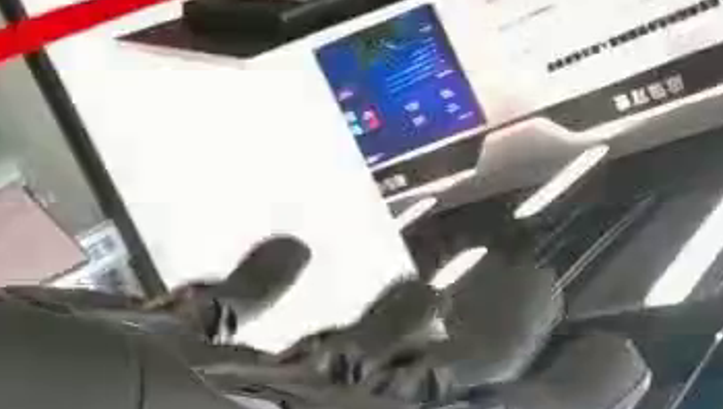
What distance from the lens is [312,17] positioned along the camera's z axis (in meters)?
1.219

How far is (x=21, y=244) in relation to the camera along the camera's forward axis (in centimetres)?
145.8

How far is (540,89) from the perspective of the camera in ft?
19.075

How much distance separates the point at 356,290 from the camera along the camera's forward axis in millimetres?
3606

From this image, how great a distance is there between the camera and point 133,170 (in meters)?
3.320

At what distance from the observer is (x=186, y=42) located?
1.258m

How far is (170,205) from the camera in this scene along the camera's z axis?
332.6 cm
